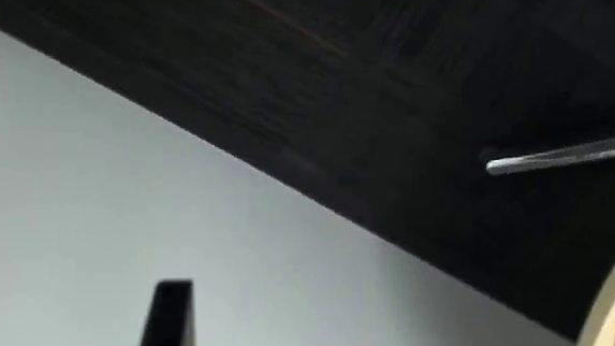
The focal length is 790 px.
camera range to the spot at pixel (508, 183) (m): 1.39
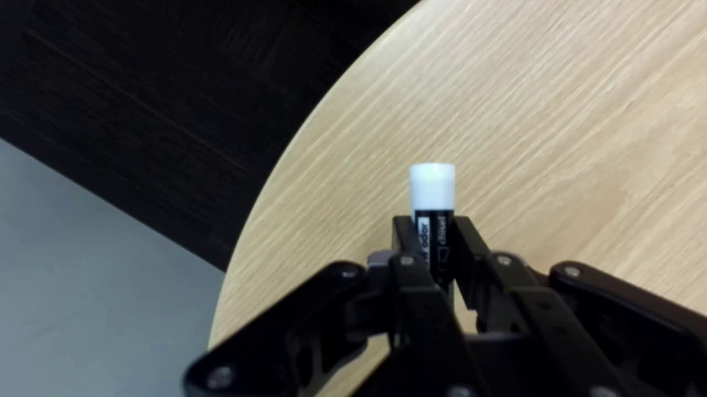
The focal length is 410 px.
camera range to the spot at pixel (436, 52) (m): 0.25
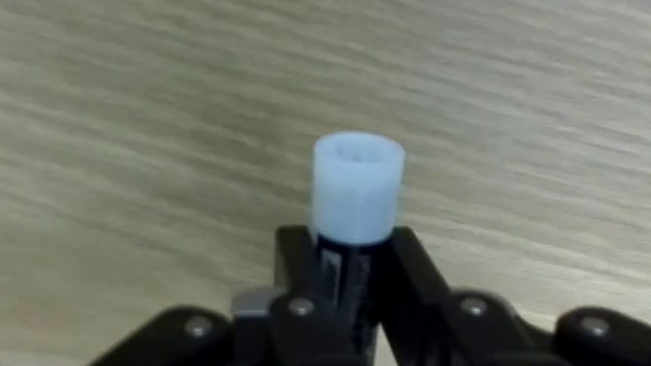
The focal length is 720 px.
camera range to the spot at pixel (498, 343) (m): 0.12
